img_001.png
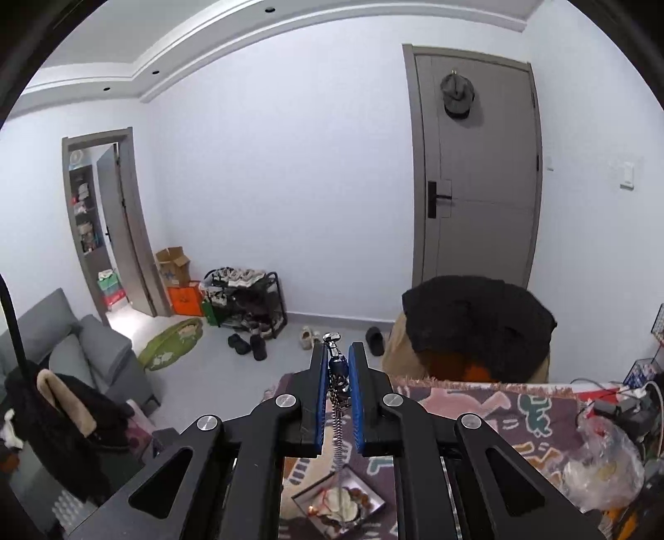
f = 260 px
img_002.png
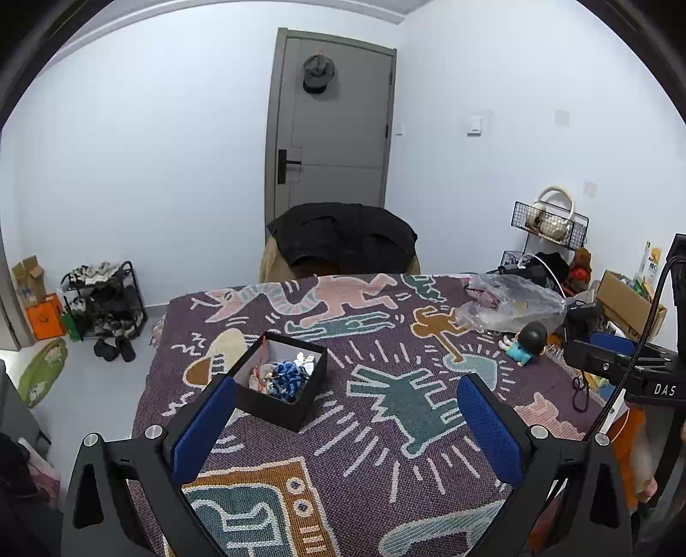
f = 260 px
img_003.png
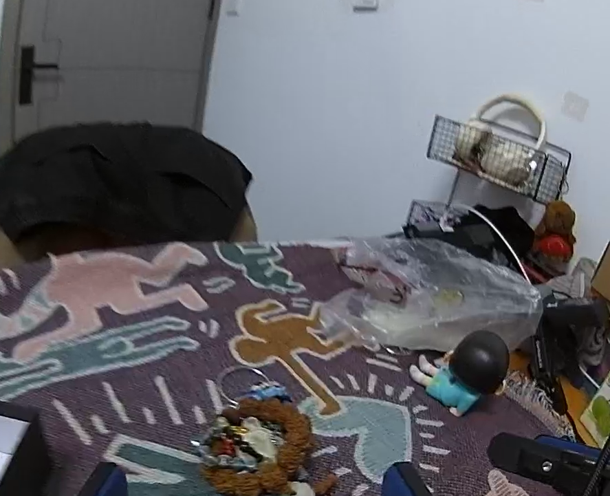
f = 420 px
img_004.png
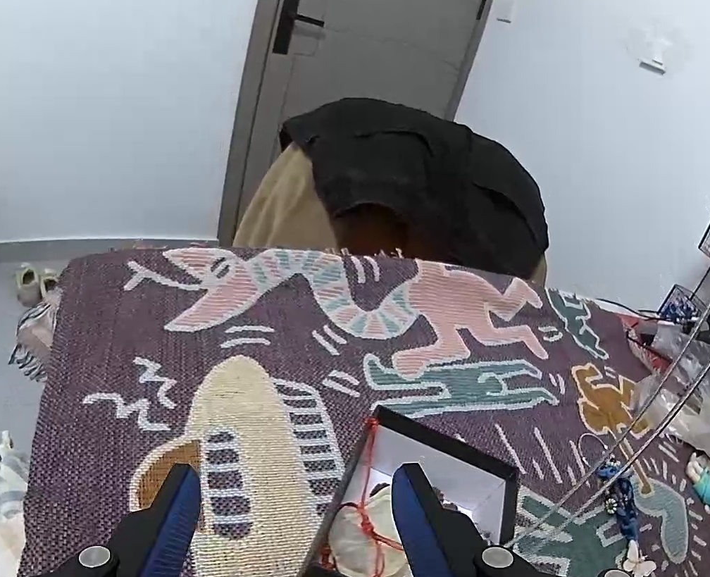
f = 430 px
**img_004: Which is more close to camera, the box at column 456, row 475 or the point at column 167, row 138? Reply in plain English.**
That would be the box at column 456, row 475.

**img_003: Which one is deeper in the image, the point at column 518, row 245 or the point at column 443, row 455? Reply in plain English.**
That would be the point at column 518, row 245.

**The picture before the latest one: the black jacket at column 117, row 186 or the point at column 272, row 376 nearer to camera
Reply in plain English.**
The closer one is the point at column 272, row 376.

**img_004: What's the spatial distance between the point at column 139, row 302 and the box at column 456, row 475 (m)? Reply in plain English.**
Best guess: 0.29 meters.

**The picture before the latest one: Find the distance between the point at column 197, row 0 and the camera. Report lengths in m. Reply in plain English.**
1.56 meters.

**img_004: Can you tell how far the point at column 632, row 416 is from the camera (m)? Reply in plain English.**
0.45 meters.

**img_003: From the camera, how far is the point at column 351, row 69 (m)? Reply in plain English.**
1.17 meters from the camera.

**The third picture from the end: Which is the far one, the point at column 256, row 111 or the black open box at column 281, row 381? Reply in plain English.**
The point at column 256, row 111 is more distant.

